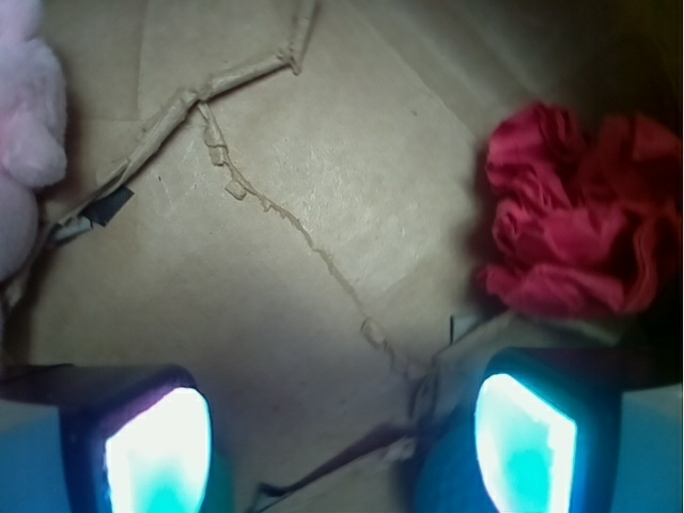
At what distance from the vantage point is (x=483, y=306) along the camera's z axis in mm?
114

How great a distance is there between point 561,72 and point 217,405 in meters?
0.14

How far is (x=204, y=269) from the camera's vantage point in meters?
0.10

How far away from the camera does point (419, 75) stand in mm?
110

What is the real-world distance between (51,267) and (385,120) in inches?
4.35

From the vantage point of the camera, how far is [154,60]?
102mm

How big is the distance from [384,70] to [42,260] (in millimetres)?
119

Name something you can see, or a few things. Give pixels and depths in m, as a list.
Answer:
- crumpled red paper wad [577,230]: 0.080 m

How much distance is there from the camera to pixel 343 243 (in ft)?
0.36

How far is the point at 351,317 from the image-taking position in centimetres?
11.0

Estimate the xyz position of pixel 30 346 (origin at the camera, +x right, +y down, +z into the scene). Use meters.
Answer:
(-0.088, 0.025, 0.098)

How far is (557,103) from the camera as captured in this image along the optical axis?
0.10 m

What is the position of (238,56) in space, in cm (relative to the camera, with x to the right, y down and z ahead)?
(-2.6, -6.3, 10.5)

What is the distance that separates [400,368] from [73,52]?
5.53 inches

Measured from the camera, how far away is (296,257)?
10.8 centimetres
